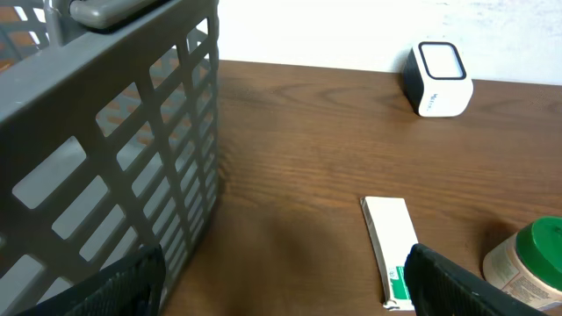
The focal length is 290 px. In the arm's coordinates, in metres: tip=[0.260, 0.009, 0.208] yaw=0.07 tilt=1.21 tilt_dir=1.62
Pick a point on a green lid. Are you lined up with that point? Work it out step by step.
Green lid: at (539, 237)
Spot straight below the gripper: below the image
Offset right in the image ≈ 0.243 m
Offset up in the image ≈ 0.085 m
Image right, in the arm's axes = (cos(yaw), sin(yaw)) = (cos(0.07), sin(0.07)) = (0.998, 0.070)
Image up, in the arm's axes = (-sin(yaw), cos(yaw)) = (-0.070, 0.998)
Move = offset right × image right + offset up × image up = 0.243 × (0.998, 0.070) + 0.085 × (-0.070, 0.998) = (0.237, 0.102) m
New position = tip + move = (0.260, 0.009) + (0.237, 0.102) = (0.497, 0.111) m
Length of the move = √(0.237² + 0.102²) = 0.258 m
Lined up (within 0.02 m)? 0.258 ≥ 0.02, so no
